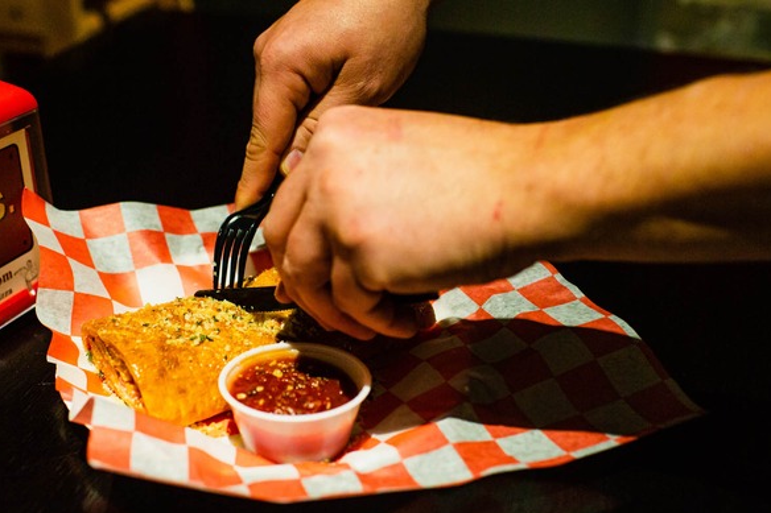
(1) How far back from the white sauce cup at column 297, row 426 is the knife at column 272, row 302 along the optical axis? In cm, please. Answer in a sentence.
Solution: Subtracting the depth of the white sauce cup at column 297, row 426 from that of the knife at column 272, row 302 gives 9.4cm.
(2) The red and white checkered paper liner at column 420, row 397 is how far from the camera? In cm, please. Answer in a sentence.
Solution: The camera's distance to the red and white checkered paper liner at column 420, row 397 comes out to 63.4cm.
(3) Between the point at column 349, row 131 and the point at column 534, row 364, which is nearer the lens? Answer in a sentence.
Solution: Of the point at column 534, row 364 and the point at column 349, row 131, the camera is closer to the point at column 349, row 131.
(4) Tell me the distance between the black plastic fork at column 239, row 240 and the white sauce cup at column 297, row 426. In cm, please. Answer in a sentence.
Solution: The estimated distance from the white sauce cup at column 297, row 426 to the black plastic fork at column 239, row 240 is 15.4cm.
